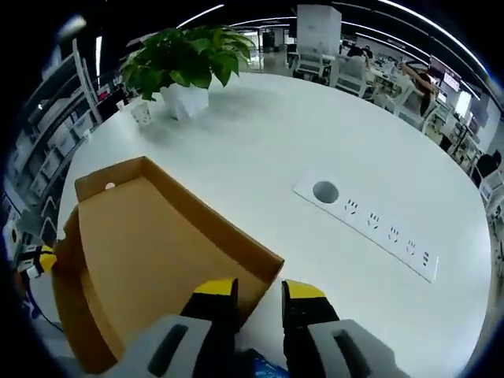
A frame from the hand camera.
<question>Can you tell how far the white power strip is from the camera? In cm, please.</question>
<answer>Somewhere near 24.2 centimeters.</answer>
